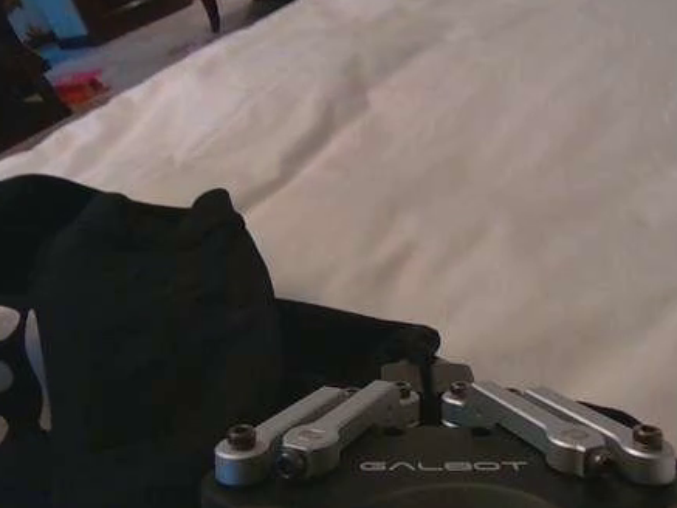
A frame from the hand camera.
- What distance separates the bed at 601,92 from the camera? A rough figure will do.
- 38 centimetres
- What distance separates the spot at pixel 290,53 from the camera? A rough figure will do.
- 60 centimetres
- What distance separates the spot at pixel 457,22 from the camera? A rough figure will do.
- 55 centimetres
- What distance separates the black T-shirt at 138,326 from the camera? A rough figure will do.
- 22 centimetres
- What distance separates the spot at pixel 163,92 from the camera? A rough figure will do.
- 64 centimetres
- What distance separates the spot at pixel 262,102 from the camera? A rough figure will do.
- 50 centimetres
